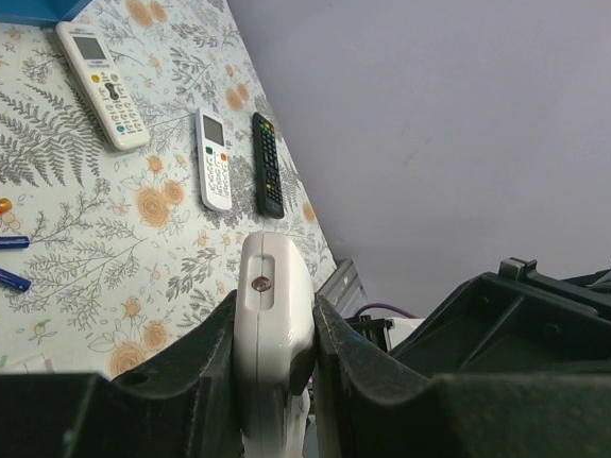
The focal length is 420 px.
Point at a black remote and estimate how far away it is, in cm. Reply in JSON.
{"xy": [268, 185], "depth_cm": 63.8}
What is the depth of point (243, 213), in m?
0.60
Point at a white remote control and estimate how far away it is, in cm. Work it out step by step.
Position in the image: (89, 57)
Edge pixels: (72, 23), (134, 148)
Apparent size = sqrt((134 - 72)**2 + (148 - 23)**2) = 140 px
True size ~ 13.1 cm
Distance = focal length * true size / apparent size = 420 * 13.1 / 140 = 39.3 cm
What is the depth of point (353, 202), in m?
0.81
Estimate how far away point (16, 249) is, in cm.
33.1
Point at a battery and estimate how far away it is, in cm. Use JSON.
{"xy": [1, 241], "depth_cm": 31.4}
